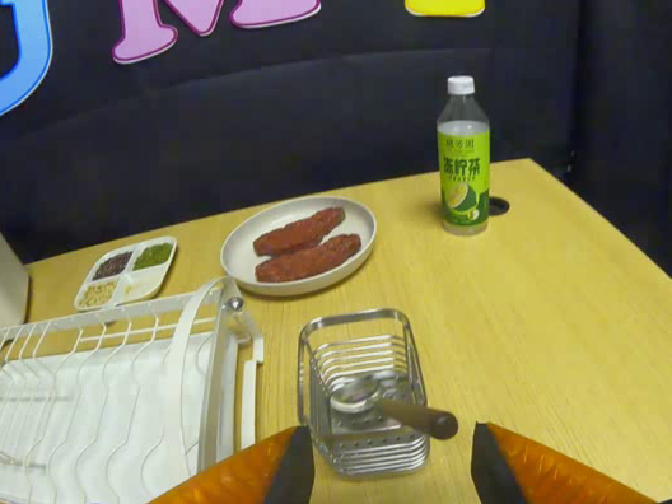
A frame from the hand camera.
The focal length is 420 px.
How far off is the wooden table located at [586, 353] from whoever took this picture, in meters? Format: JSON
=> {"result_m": 0.296}
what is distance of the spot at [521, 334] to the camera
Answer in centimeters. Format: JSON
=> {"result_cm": 33.5}
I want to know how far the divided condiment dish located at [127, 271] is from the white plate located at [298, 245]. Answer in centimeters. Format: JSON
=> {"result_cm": 27.4}
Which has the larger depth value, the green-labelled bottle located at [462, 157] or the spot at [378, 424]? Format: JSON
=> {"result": "green-labelled bottle located at [462, 157]"}
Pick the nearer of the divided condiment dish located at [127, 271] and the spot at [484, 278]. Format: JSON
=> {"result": "spot at [484, 278]"}
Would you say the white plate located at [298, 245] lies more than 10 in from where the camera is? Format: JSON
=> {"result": true}
